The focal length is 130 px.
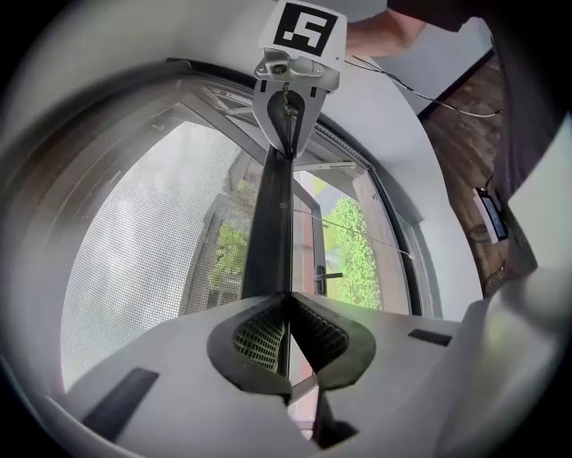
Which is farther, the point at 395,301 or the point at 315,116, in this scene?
the point at 395,301

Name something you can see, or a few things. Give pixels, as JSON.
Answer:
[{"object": "window handle", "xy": [326, 275]}, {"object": "mesh", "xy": [144, 241]}]

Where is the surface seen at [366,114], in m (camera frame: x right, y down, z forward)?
(0.288, -0.402, 0.350)

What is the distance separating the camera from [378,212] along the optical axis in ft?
1.498

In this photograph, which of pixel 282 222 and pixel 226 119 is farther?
pixel 226 119

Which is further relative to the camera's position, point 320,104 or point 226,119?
point 226,119

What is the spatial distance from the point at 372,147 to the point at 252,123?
0.478 meters

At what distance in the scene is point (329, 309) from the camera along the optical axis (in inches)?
3.02

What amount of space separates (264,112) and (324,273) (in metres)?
0.580

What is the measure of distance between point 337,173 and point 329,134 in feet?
0.712

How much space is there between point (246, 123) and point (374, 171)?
53.8 centimetres

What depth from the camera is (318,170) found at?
0.566 m

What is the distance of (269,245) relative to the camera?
0.394 ft

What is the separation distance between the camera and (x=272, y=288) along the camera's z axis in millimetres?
108

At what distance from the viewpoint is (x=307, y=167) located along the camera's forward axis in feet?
1.813

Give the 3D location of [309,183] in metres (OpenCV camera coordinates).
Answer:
(0.122, -0.223, 0.648)

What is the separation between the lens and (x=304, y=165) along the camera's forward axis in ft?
1.805

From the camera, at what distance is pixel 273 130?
0.507ft
